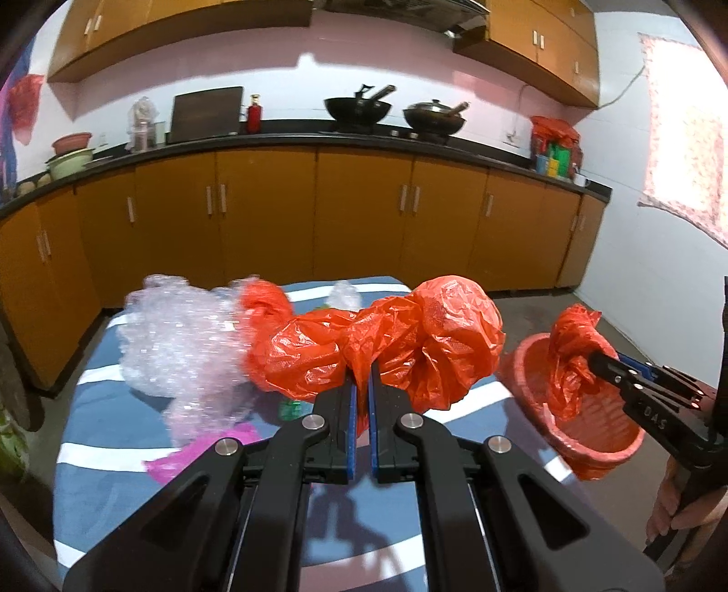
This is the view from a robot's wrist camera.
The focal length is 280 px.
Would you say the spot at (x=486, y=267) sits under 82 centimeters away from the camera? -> No
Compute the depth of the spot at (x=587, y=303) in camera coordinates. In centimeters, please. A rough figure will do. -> 156
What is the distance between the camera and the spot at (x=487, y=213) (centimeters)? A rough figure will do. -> 117
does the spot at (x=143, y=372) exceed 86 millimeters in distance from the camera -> Yes
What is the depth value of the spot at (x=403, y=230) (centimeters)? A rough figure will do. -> 113
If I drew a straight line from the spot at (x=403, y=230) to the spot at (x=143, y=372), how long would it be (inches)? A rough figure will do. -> 42
